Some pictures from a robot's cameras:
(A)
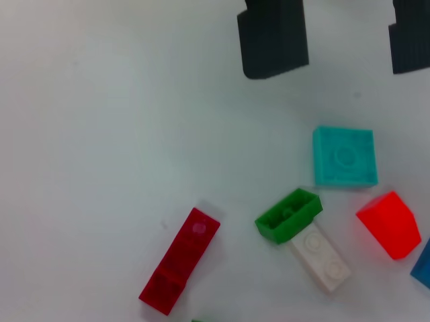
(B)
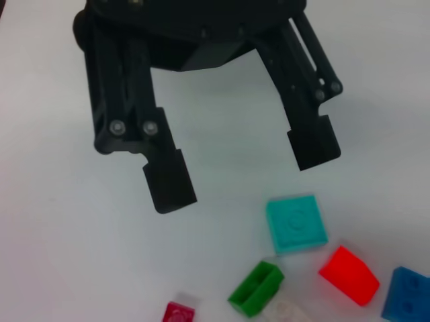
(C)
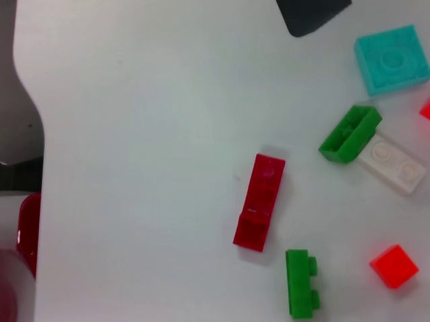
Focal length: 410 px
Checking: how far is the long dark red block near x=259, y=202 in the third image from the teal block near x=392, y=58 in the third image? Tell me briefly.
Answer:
approx 10.5 cm
